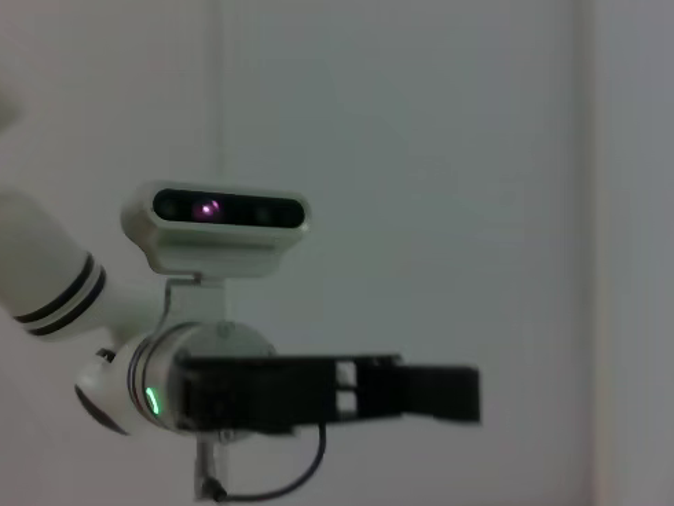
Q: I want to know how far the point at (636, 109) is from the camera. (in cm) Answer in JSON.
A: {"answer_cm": 78.6}
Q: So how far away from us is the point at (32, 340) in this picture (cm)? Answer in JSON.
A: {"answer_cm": 73.2}
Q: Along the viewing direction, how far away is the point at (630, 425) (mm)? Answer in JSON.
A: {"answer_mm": 787}
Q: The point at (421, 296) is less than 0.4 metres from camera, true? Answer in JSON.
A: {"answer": false}
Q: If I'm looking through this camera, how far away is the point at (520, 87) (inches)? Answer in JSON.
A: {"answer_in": 32.4}
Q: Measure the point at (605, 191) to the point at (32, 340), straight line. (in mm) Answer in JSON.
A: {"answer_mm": 559}
